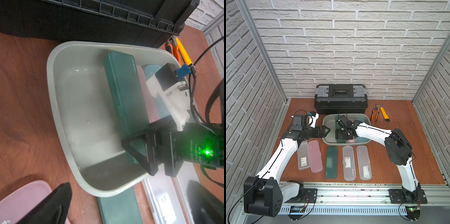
- What distance lies between the storage box at pixel (80, 107) and the tips of the gripper?
A) 43 cm B) 20 cm
- B
- Are you pointing at the dark green pencil case at pixel (124, 82) closely enough that the miss is under 1.7 cm?
A) Yes B) No
- B
- What advance is still needed to bring the fingertips level with the dark green pencil case at pixel (124, 82)?
A) 45 cm B) 18 cm C) 70 cm D) 29 cm
- B
